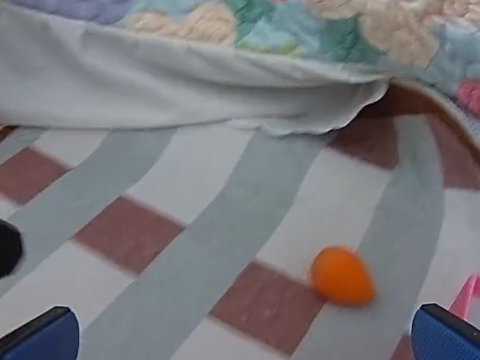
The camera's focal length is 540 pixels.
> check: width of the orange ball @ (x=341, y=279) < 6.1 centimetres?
Yes.
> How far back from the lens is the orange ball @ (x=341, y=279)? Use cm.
38.1 centimetres.
